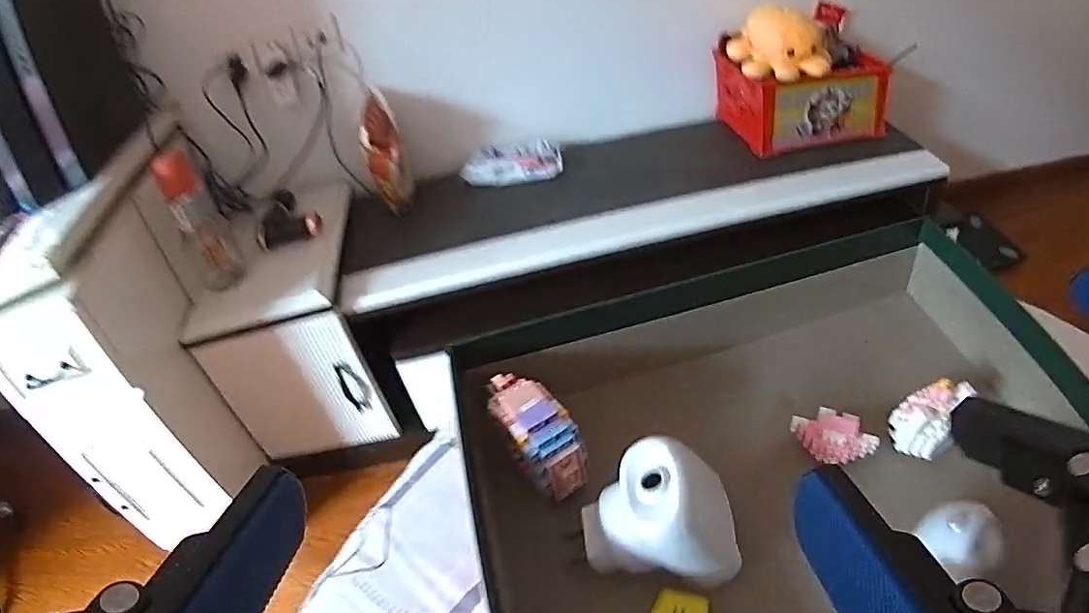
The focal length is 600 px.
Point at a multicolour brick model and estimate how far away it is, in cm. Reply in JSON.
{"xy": [542, 437], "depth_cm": 23.7}
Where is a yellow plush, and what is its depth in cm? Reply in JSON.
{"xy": [778, 39], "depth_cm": 96.7}
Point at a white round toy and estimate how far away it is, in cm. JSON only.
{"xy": [968, 534], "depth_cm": 16.6}
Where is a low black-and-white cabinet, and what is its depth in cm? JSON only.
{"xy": [637, 214], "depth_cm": 99.4}
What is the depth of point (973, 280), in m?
0.265
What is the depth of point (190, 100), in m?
0.993
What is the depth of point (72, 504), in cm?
114.7
